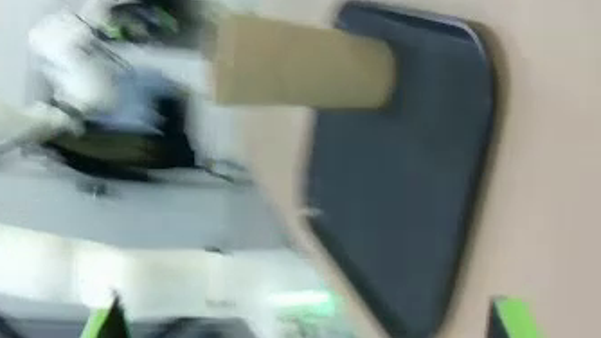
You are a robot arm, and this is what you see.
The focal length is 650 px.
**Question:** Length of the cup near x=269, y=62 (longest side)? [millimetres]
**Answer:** 167 millimetres

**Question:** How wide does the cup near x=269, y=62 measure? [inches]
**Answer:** 2.7 inches

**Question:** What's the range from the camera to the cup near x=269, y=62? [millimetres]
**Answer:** 537 millimetres

